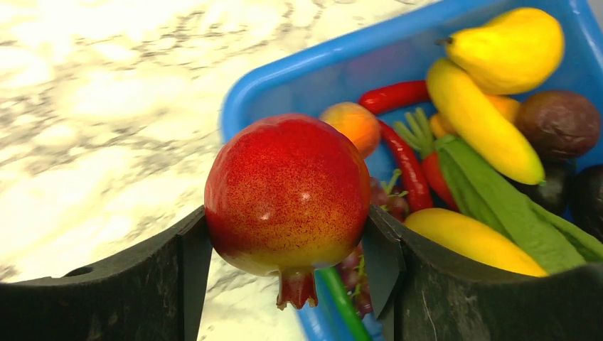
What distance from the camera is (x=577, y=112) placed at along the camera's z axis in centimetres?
23.9

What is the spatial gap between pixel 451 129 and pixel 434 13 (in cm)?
10.9

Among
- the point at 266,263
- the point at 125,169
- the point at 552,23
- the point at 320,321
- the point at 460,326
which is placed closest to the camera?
the point at 460,326

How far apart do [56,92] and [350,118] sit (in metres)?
0.33

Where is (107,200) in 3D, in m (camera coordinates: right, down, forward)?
(-0.214, 0.031, 0.332)

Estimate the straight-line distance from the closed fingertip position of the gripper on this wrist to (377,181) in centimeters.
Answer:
20.3

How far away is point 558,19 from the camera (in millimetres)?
255

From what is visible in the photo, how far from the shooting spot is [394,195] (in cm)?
32.6

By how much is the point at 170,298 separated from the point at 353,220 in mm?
67

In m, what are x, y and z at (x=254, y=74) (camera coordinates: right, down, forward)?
(-0.037, -0.072, 0.228)

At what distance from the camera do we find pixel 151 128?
0.34 meters

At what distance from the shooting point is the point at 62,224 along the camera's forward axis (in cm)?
32.7

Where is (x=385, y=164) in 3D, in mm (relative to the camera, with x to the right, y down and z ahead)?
(92, -9, 345)

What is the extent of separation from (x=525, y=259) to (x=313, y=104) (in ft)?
0.72

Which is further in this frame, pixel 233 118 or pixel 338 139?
pixel 233 118

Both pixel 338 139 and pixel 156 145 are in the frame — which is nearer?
pixel 338 139

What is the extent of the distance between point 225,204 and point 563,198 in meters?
0.30

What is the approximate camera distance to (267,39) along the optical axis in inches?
14.25

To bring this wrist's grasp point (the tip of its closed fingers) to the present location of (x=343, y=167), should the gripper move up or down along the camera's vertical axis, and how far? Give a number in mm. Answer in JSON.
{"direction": "up", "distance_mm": 20}

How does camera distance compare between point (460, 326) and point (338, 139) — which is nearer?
point (460, 326)

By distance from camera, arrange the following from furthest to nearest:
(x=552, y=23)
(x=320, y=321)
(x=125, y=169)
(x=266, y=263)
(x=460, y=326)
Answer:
(x=125, y=169) → (x=552, y=23) → (x=320, y=321) → (x=266, y=263) → (x=460, y=326)

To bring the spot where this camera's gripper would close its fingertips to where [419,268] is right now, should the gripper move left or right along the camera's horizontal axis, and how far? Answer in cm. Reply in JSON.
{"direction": "right", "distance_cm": 3.6}

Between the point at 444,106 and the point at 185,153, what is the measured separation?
0.27 meters

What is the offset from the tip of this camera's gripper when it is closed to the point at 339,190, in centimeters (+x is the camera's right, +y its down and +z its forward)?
(2.0, -1.2, -3.6)

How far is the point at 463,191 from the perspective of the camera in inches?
10.91

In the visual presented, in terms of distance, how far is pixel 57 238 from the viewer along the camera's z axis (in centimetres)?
32.6

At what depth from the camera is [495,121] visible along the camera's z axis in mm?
255
